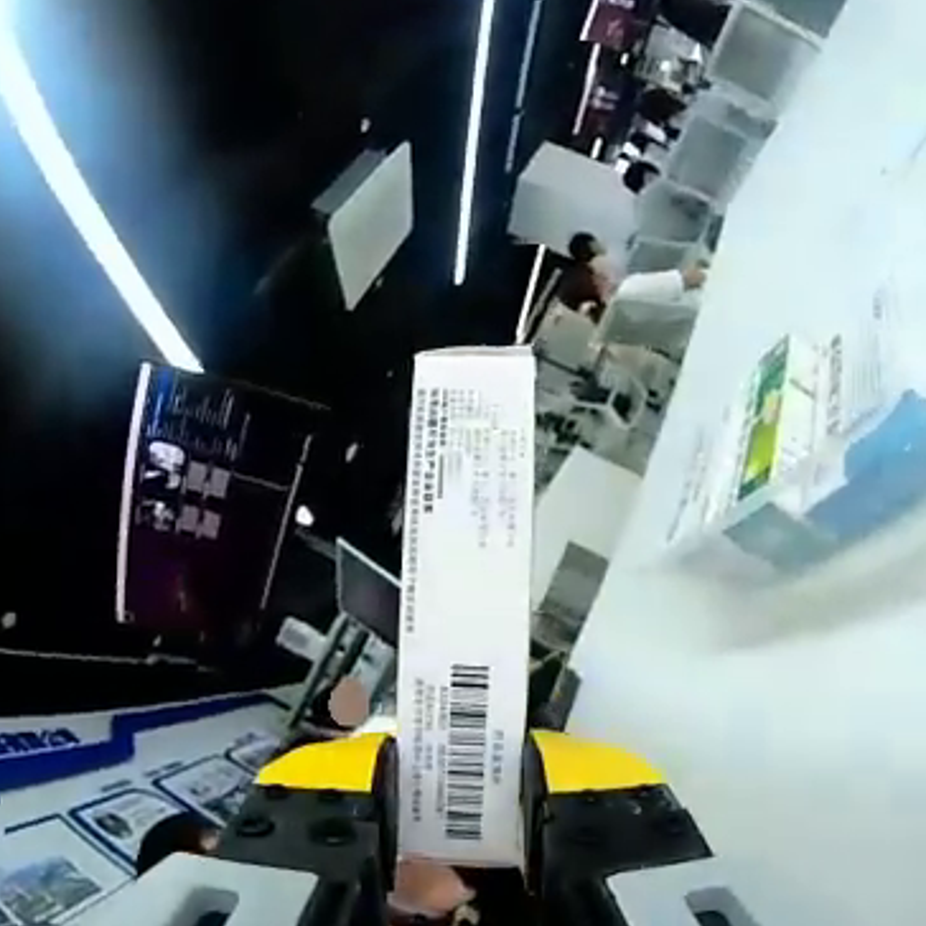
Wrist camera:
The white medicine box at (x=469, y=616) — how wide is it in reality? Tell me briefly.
Maybe 2.8 cm.
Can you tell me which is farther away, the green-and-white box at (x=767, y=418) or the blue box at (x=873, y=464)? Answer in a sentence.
That's the green-and-white box.
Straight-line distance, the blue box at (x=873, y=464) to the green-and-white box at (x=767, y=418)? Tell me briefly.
Around 9.3 cm.
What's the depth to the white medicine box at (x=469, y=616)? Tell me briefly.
Estimated at 11.2 cm.
